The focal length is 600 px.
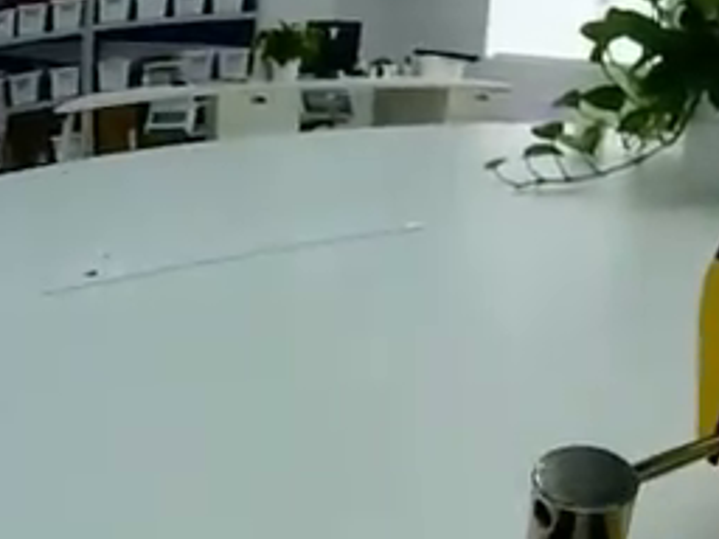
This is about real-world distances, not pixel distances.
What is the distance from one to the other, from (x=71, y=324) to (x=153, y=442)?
142 millimetres

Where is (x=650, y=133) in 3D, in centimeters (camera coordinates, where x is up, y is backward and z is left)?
(15.7, -58.9, -31.3)

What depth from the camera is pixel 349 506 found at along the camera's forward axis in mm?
183

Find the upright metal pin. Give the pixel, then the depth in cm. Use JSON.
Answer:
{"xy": [577, 512], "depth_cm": 9.1}

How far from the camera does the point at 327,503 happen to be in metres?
0.185

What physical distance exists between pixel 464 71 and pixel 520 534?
4.121 meters

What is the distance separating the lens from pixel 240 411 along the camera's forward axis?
239 mm

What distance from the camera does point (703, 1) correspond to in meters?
0.549

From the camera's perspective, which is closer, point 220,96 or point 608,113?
point 608,113

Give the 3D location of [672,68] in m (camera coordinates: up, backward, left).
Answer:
(0.230, -0.561, -0.329)

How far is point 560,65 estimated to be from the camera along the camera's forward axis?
3.339 meters

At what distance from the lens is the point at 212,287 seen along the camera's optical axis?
14.41 inches

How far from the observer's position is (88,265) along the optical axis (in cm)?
41.6

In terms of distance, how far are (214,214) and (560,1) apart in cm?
353.0

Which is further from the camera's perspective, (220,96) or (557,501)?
(220,96)

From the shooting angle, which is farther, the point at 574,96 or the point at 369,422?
the point at 574,96

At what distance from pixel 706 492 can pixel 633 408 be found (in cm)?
5.8

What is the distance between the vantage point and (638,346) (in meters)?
0.273
